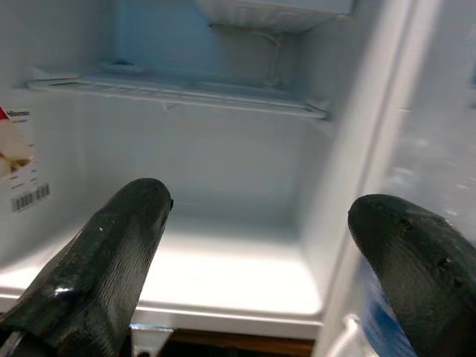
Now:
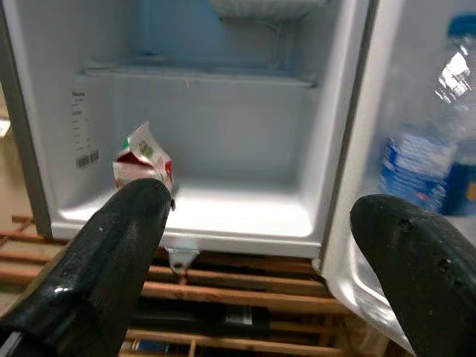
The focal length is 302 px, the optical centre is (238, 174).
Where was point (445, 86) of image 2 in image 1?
out of view
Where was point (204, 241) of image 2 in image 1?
[178, 317]
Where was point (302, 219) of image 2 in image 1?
[305, 285]
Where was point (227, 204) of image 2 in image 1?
[212, 258]
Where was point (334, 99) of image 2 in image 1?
[361, 145]
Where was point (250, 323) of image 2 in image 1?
out of view
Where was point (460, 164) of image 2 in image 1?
out of view
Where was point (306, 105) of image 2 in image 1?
[312, 138]
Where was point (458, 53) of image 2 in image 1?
out of view
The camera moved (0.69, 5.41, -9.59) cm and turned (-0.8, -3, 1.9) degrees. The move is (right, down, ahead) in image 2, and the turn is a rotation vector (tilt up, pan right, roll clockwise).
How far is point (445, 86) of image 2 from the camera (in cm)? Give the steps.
In image 1: out of view, so can't triangulate
Depth ≈ 18.3 cm
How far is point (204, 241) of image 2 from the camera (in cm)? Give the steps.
In image 1: (178, 317)
Lens distortion: small
Without the rotation = (178, 317) rotated by (0.8, 3, -1.9) degrees = (199, 312)
Disparity in y = 312 - 241 = 71 px
Pixels from centre = 312 - 174 = 138 px
Depth = (focal length * move down - pixels from centre * move ahead) / disparity = (302 * 5.41 - 138 * (-9.59)) / 71 = (1633.82 - (-1323.42)) / 71 = 2957.24 / 71 = 41.7 cm
